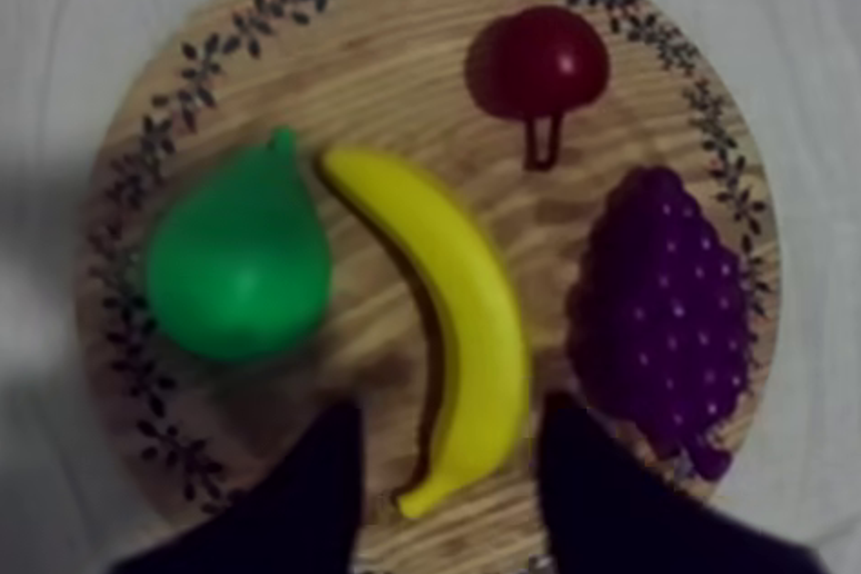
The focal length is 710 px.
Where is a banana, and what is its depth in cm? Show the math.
Position in the image: (396, 193)
Edges: (402, 159), (475, 480)
Apparent size = √((475 − 402)² + (480 − 159)²) = 329 px
Real size ≈ 13.1 cm
Distance = focal length × real size ÷ apparent size = 710 × 13.1 ÷ 329 = 28.3 cm
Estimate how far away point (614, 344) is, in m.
0.280
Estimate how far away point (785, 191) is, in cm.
34.5
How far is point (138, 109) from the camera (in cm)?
26.6
